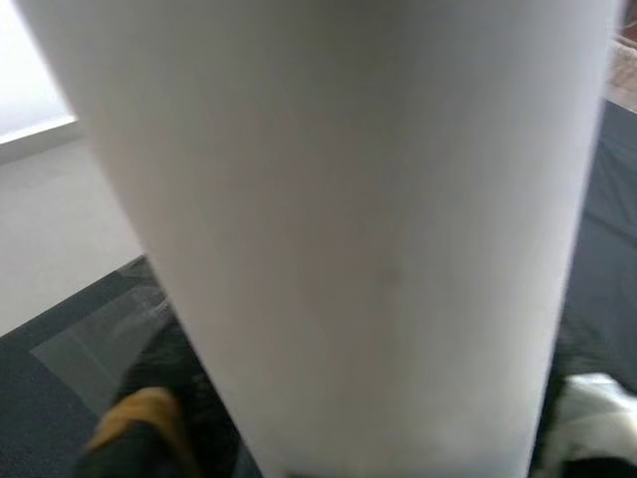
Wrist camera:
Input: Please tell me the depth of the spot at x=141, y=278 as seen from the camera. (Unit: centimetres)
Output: 20.5 cm
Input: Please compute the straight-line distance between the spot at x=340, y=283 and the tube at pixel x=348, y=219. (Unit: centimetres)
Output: 0.8 cm
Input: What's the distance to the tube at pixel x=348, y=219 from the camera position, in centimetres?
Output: 4.7 cm
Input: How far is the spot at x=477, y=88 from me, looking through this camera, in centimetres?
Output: 4.2 cm
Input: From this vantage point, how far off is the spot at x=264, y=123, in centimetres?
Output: 4.4 cm
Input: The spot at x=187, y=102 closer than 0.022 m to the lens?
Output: no
